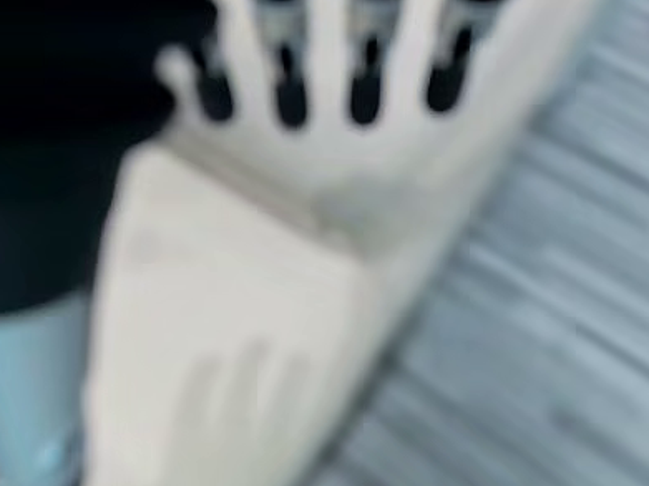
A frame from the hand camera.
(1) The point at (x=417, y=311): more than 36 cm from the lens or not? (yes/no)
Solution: yes
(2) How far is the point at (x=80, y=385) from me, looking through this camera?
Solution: 18.6 cm
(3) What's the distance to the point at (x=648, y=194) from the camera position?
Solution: 74.5 cm
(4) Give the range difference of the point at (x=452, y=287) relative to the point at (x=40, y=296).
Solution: 56.2 cm
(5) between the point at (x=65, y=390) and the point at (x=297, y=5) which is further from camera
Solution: the point at (x=65, y=390)
